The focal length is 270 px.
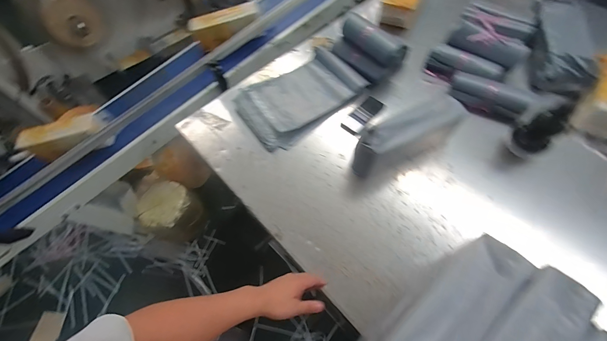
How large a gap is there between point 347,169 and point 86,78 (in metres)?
2.168

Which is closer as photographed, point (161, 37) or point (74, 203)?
point (74, 203)

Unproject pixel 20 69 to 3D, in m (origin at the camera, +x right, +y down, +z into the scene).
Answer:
(-1.791, -0.641, 1.703)

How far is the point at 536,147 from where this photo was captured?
774mm

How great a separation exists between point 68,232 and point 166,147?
3.073 feet

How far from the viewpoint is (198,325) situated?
0.448 m

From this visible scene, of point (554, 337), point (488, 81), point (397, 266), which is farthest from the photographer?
point (488, 81)

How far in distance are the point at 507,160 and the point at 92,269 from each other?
2044mm

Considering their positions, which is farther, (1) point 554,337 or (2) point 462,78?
(2) point 462,78

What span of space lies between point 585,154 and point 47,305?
2.424 meters

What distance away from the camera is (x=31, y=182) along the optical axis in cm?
107.1

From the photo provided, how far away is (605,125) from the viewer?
811 mm

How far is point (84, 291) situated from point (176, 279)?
0.493 meters

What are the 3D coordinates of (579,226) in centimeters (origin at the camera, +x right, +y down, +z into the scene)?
(80.3, 16.3, 78.4)

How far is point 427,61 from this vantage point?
100.4 centimetres

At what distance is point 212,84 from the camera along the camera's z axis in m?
1.268

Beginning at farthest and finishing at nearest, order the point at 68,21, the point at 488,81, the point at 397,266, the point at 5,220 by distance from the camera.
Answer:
the point at 68,21
the point at 5,220
the point at 488,81
the point at 397,266

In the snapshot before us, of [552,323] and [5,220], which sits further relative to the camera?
[5,220]

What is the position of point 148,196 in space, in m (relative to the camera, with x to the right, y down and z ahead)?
(-0.806, 0.135, 1.399)

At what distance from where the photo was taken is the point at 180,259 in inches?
61.39

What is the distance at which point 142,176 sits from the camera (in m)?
1.747

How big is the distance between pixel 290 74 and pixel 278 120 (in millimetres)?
248

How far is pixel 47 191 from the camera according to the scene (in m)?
1.106
